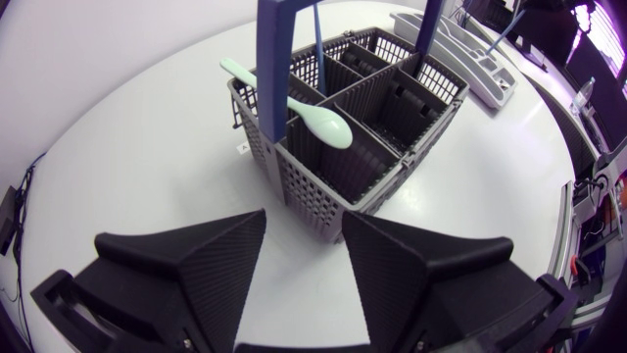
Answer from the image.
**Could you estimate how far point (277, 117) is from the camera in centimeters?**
about 12.5 cm

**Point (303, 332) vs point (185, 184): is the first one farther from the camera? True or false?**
false

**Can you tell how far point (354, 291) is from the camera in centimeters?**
about 19.3 cm

